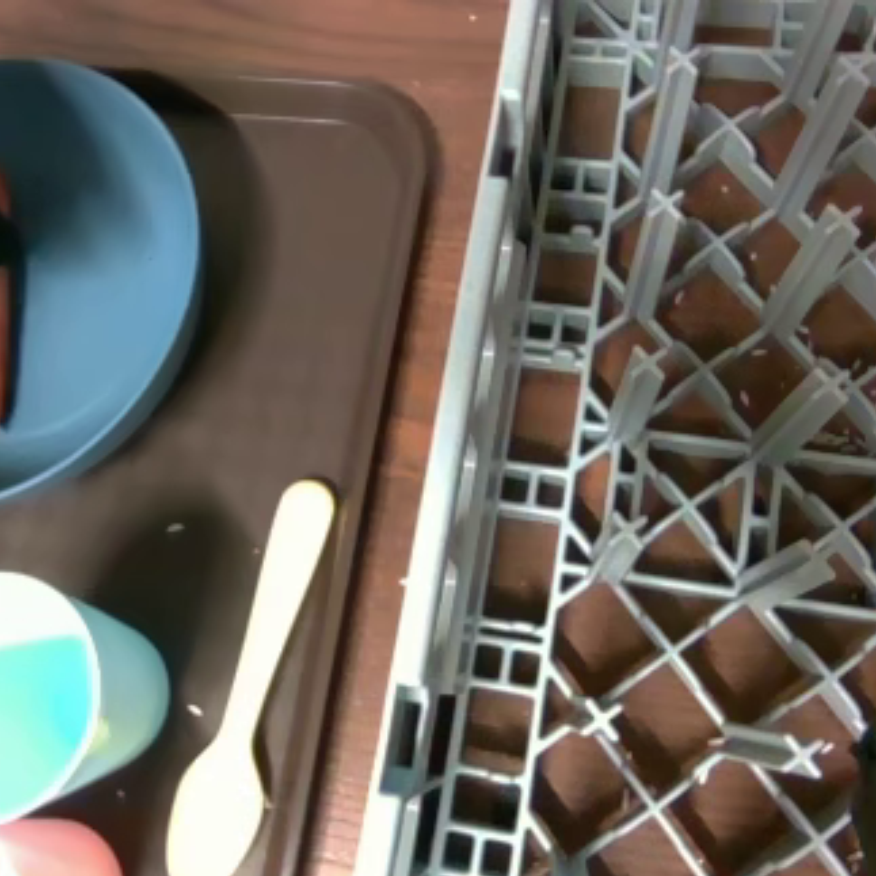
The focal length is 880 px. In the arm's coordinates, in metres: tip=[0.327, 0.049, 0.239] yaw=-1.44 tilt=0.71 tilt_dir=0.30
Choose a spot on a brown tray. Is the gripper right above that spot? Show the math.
Brown tray: pixel (136, 538)
Where the gripper would land: (497, 754)
Gap right in the picture ≈ -0.148 m
Gap up in the picture ≈ 0.085 m
Picture right, in the arm's axes = (cos(yaw), sin(yaw)) = (cos(-1.44), sin(-1.44)) = (0.130, -0.991)
Picture up, in the arm's axes = (-sin(yaw), cos(yaw)) = (0.991, 0.130)
Move = gap right · picture right + gap up · picture up = -0.148 · (0.130, -0.991) + 0.085 · (0.991, 0.130) = (0.065, 0.158) m
Goal = tip + move = (0.327, 0.049) + (0.065, 0.158) = (0.392, 0.207) m
Distance to move = √(0.065² + 0.158²) = 0.171 m
Lined up (within 0.02 m)? 0.171 ≥ 0.02, so no
